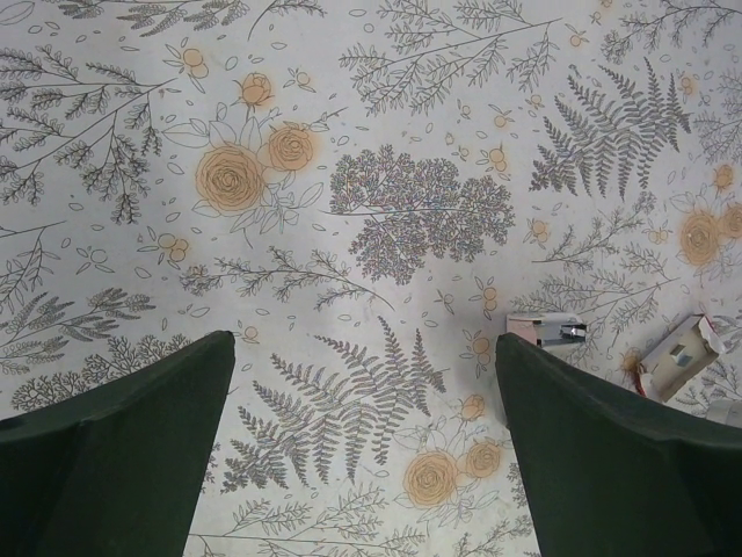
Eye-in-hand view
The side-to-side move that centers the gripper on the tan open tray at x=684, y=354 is 10.1 in to the right.
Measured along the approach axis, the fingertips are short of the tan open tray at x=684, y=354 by 4.2 in.
